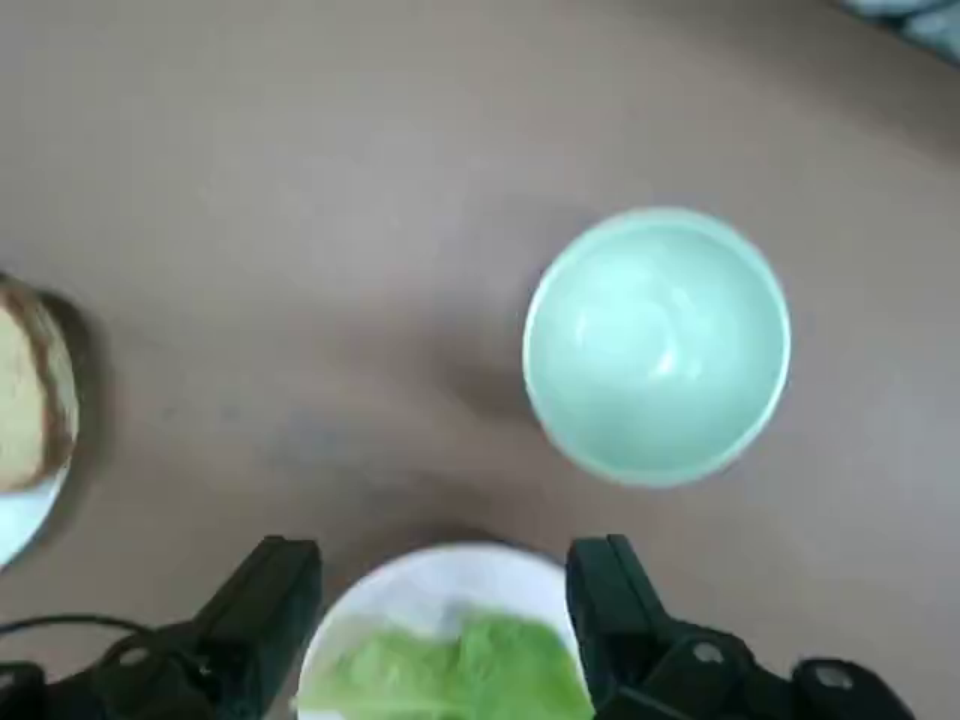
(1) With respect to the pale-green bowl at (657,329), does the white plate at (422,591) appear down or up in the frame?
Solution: Down.
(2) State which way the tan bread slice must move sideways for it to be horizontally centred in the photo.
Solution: Right.
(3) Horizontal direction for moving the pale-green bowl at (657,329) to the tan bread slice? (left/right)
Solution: Left.
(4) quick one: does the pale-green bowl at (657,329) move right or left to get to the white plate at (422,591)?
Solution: Left.
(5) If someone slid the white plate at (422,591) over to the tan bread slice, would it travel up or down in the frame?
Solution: Up.
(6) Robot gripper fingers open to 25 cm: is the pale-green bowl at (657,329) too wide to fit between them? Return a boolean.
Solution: False
